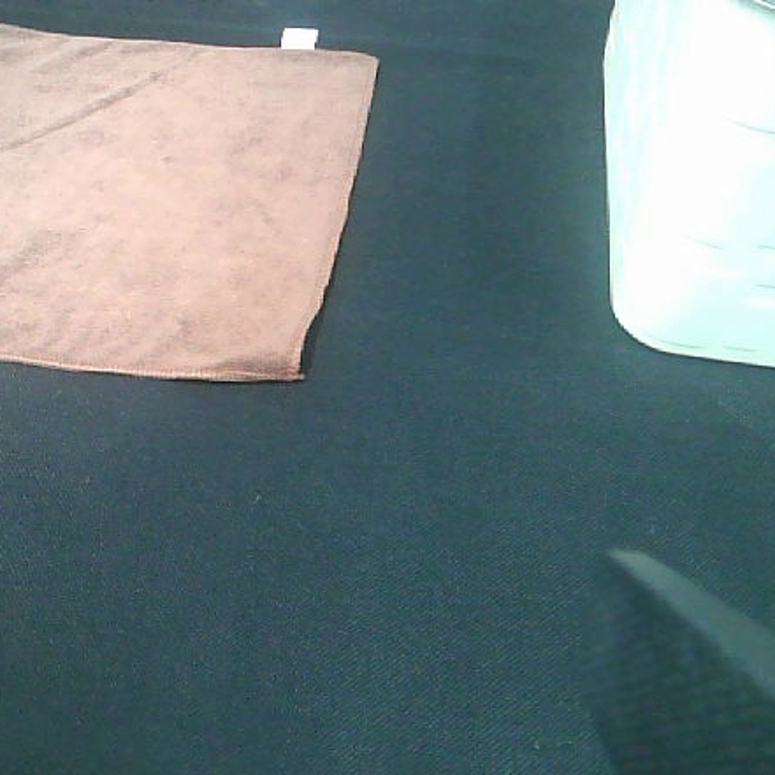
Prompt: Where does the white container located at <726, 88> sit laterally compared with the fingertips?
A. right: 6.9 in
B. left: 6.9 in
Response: A.

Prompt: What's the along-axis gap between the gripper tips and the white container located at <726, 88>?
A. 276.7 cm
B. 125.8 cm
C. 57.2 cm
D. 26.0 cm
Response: D.

